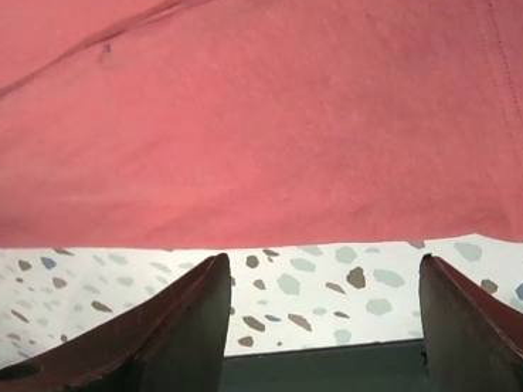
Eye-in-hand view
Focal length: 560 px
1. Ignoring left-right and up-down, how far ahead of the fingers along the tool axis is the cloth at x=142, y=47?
Approx. 13.3 cm.
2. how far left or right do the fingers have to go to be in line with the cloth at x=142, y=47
8.4 cm to the left to line up with the cloth at x=142, y=47.
